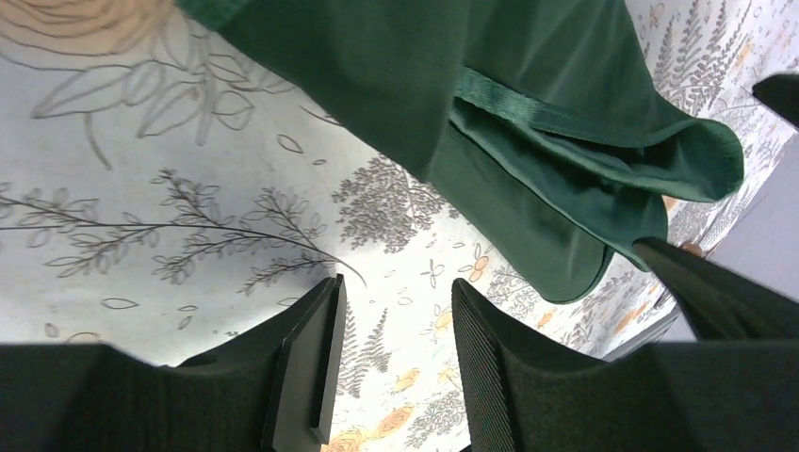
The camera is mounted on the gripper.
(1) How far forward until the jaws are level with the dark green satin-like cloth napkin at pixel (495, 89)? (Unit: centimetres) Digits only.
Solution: 2.7
